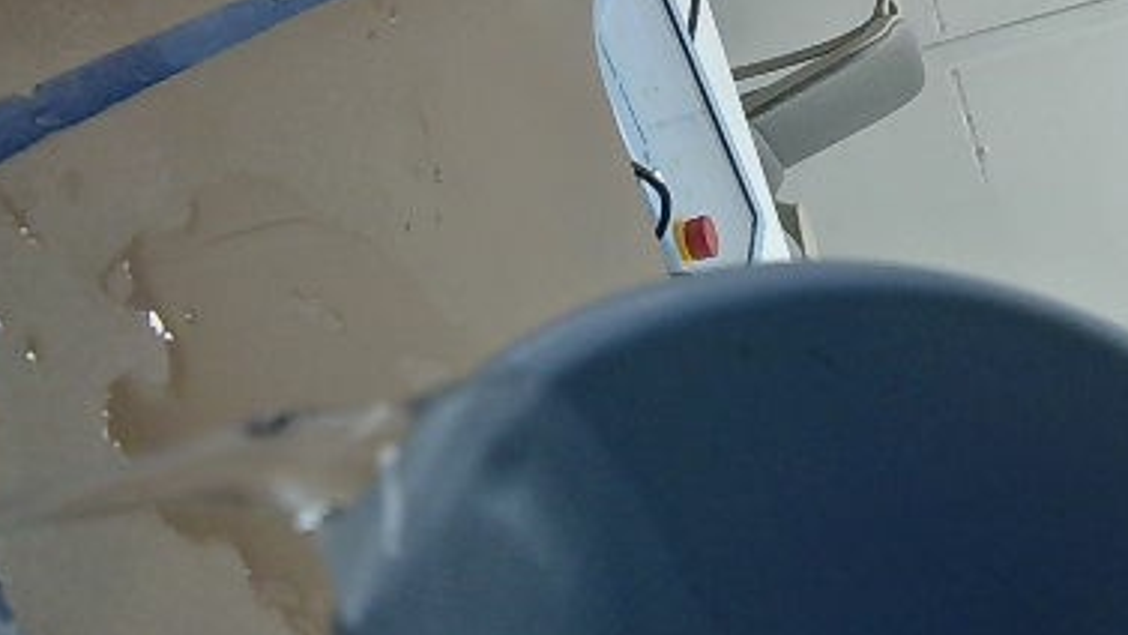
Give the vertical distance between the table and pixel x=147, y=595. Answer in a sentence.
Relative to the table, the height of pixel x=147, y=595 is 0mm.
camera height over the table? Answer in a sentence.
The lens's height over the table is 191mm.
